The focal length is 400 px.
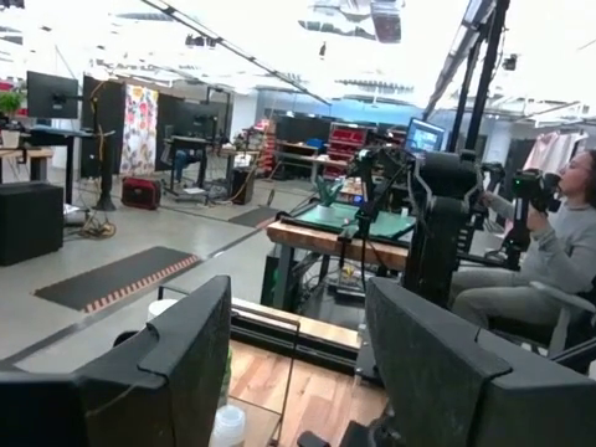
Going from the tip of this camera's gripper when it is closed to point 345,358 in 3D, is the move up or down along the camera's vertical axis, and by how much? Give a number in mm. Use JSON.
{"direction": "down", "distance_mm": 232}

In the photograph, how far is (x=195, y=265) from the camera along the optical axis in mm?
3517

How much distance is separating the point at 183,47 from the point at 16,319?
14.261ft

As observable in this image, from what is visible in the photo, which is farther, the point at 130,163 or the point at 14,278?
the point at 130,163

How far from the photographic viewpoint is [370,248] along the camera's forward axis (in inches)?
67.38

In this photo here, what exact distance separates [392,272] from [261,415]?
52.89 inches

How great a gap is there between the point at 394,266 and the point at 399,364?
162.9 cm

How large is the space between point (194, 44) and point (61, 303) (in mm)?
4127

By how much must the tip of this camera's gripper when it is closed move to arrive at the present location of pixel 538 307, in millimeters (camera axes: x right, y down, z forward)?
(902, 297, 1460)

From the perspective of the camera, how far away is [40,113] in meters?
3.532

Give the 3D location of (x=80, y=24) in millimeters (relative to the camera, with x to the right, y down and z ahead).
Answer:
(-2850, -2609, 5034)

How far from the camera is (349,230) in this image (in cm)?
183.9

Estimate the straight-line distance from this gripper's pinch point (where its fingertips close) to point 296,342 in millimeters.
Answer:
703

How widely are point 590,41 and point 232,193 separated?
14.805 ft

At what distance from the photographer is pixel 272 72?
17.500ft

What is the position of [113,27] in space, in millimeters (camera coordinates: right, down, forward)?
(-2464, -2615, 5182)

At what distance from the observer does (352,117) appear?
17.702 feet

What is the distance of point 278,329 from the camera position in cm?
82.2

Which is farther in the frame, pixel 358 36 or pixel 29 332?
pixel 358 36

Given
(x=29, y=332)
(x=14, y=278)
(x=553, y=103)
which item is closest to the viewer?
(x=29, y=332)

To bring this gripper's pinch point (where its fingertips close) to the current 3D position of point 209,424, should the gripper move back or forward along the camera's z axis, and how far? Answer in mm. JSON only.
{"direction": "back", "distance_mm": 28}

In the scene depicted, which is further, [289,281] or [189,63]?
[189,63]

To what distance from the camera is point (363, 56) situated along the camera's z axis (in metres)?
5.134

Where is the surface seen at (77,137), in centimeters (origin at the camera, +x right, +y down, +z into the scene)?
(-220.0, -86.2, 384.7)

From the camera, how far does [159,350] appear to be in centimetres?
6.3

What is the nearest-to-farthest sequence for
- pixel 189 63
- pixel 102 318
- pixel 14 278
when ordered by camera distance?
pixel 102 318 < pixel 14 278 < pixel 189 63

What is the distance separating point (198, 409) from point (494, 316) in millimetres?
1795
